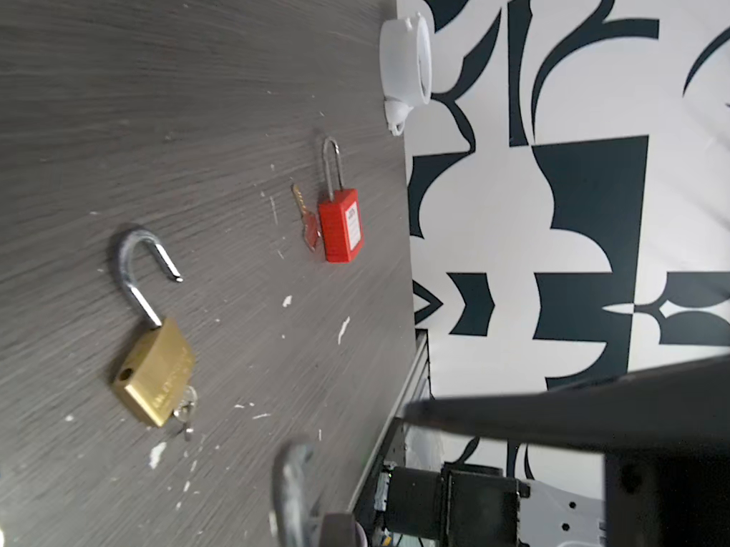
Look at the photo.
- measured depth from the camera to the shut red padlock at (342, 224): 368 mm.
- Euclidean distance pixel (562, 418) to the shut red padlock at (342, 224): 287 mm.
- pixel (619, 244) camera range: 669 mm.
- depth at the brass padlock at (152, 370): 184 mm.
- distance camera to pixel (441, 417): 94 mm.
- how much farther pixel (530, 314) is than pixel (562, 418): 634 mm.
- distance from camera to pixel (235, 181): 260 mm.
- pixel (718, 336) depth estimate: 665 mm.
